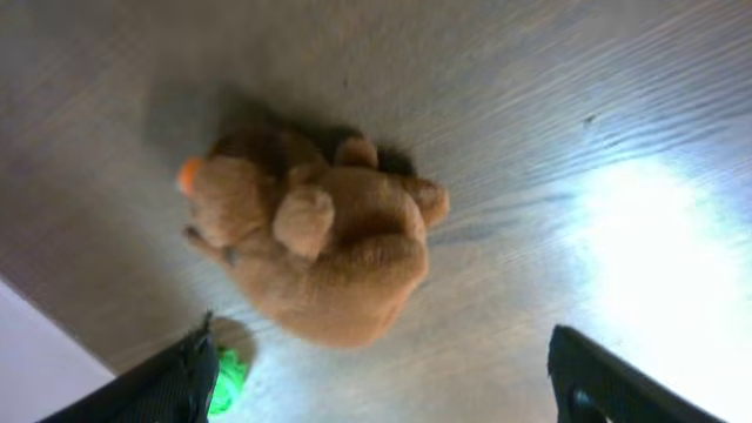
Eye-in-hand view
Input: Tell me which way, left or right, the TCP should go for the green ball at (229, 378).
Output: left
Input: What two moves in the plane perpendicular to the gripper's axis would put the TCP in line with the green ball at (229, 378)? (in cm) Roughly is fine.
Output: 10 centimetres left / 15 centimetres down
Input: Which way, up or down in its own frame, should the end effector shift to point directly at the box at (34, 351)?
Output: down
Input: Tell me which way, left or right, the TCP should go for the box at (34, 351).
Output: left
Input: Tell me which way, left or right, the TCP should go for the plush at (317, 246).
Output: left
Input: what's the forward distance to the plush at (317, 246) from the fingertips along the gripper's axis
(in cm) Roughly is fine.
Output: 6 centimetres
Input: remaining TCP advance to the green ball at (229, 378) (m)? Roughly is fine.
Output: 0.12 metres
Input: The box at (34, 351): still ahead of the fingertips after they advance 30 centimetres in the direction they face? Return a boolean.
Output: false
